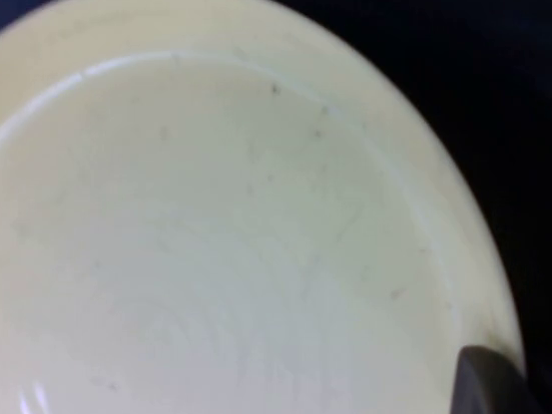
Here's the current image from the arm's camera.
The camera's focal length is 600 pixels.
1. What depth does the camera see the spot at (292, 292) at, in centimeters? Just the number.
15.2
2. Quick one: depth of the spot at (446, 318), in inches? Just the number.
5.4
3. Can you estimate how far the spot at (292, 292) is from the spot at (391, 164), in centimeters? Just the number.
4.0
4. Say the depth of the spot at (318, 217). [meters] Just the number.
0.149
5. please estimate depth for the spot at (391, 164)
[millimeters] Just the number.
141
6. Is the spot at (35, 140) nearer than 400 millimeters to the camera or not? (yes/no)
yes
